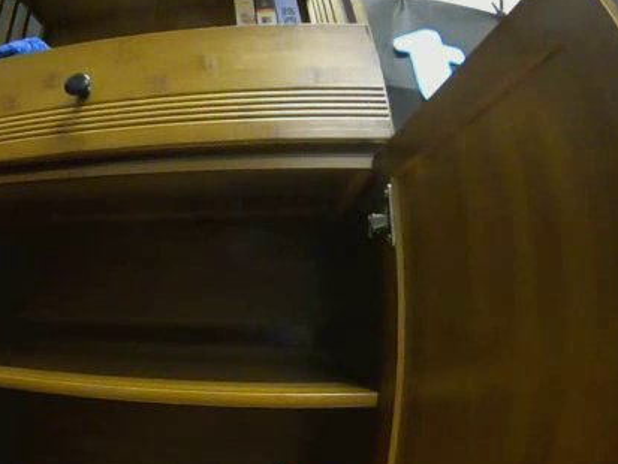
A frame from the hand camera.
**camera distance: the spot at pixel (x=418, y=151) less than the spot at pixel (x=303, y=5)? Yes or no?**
yes

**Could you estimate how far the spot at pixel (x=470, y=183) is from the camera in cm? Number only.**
25.9

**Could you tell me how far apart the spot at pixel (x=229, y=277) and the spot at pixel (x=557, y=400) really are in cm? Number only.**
63.4

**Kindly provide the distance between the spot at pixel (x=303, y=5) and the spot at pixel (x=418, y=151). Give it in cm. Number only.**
73.2

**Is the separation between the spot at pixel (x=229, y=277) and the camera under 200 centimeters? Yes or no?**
yes

